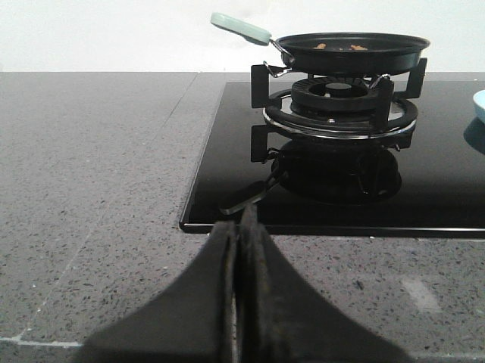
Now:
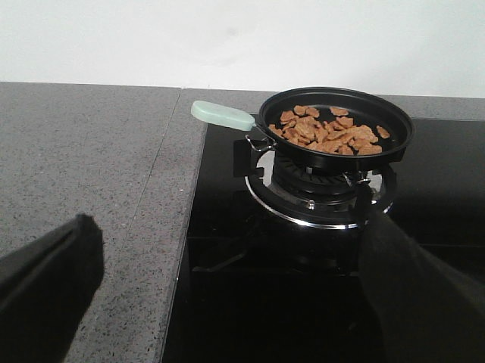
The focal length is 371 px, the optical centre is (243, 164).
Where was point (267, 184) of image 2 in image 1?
[286, 112]
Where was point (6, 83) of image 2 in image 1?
[33, 72]
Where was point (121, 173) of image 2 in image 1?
[141, 116]
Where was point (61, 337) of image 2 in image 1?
on the gripper
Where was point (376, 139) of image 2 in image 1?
hidden
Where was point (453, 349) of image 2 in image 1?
on the gripper
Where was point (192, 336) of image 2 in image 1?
[215, 201]
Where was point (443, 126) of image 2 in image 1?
[458, 86]
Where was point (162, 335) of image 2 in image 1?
[184, 203]
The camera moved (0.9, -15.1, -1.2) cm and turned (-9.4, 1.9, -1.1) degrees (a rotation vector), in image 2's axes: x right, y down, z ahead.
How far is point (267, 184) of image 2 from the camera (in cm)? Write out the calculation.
Match in image 1: (286, 112)
Lens distortion: small
With the camera's turn undone = (286, 112) rotated by (9.4, -1.9, 1.1) degrees = (277, 49)
Parallax in y = 49 - 184 = -135 px
Pixels from centre = 49 - 164 = -115 px
Depth = (focal length * move down - pixels from centre * move ahead) / parallax = (371 * (-15.1) - (-115) * (-1.2)) / (-135) = (-5602.1 - 138) / (-135) = -5740.1 / (-135) = 42.5 cm
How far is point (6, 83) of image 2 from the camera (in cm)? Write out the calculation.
Match in image 1: (33, 72)
Lens distortion: small
With the camera's turn undone = (33, 72) rotated by (9.4, -1.9, 1.1) degrees = (6, -3)
Parallax in y = -3 - 83 = -86 px
Pixels from centre = -3 - 164 = -167 px
Depth = (focal length * move down - pixels from centre * move ahead) / parallax = (371 * (-15.1) - (-167) * (-1.2)) / (-86) = (-5602.1 - 200.4) / (-86) = -5802.5 / (-86) = 67.5 cm
